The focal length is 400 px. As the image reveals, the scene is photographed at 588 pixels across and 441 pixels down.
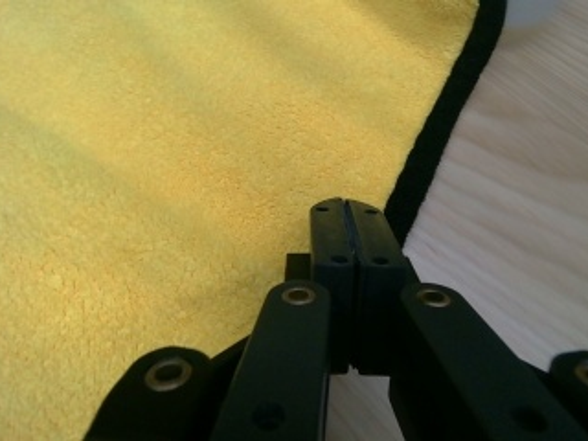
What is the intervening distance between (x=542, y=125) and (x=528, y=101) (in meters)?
0.011

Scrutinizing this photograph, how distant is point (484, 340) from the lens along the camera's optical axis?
0.059 m

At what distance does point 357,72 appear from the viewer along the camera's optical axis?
144 mm

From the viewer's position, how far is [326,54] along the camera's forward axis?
0.147 metres

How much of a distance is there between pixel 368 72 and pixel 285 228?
69mm

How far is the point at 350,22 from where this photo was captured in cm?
15.6

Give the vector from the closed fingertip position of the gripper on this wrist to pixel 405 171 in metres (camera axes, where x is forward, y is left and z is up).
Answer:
(0.015, -0.022, 0.022)

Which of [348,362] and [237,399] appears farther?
[348,362]

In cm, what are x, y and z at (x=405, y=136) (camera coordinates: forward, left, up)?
(13.3, -3.7, 2.8)

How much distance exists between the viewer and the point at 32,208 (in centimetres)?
11.6

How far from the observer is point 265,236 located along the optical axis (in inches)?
4.56

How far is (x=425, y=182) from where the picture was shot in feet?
0.410

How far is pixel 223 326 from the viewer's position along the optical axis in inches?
4.17

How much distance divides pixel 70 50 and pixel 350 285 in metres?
0.136

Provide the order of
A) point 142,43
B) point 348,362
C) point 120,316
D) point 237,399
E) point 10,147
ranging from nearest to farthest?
point 237,399 → point 348,362 → point 120,316 → point 10,147 → point 142,43

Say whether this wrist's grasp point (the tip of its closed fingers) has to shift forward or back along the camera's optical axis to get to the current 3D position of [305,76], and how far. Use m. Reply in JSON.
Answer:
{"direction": "forward", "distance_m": 0.030}

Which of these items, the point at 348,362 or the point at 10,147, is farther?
the point at 10,147

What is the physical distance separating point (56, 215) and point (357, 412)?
0.097 meters

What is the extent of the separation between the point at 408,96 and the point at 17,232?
0.425ft

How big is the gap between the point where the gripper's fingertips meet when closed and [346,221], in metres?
0.019

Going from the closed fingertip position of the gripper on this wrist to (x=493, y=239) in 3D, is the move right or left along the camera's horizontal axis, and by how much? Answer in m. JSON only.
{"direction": "right", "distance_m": 0.047}

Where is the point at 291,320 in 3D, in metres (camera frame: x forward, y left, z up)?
(0.066, 0.000, -0.016)

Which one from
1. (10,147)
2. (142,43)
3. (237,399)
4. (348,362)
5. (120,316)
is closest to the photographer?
(237,399)

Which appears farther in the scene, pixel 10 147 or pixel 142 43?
pixel 142 43

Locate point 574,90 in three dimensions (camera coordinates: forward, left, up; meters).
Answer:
(0.147, -0.107, 0.050)

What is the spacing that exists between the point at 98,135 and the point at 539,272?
0.462 feet

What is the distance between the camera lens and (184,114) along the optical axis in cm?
13.2
